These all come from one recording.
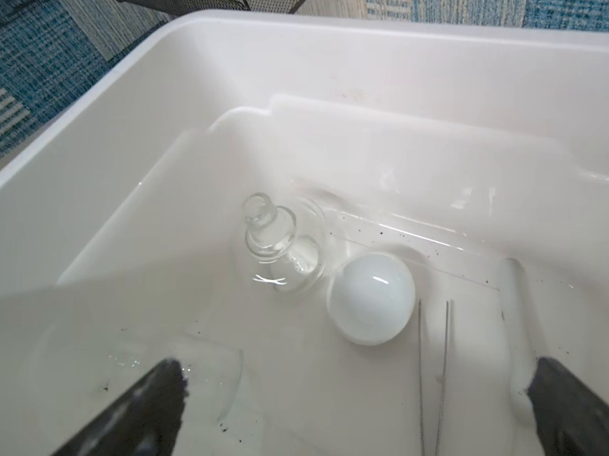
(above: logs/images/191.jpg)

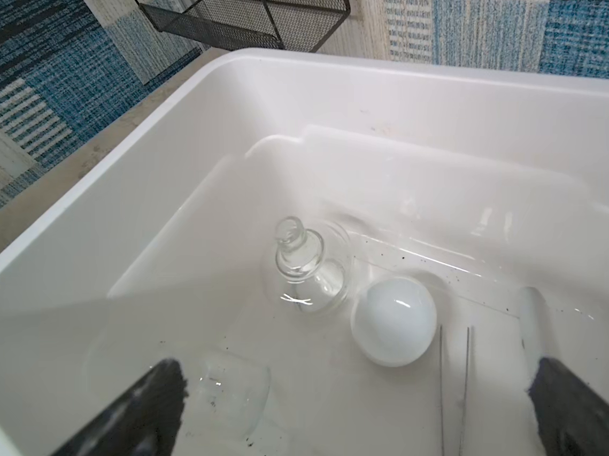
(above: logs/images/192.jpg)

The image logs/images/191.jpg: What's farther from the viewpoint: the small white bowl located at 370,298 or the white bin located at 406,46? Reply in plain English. The more distant is the small white bowl.
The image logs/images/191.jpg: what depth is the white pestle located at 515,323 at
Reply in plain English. The depth is 25.3 cm.
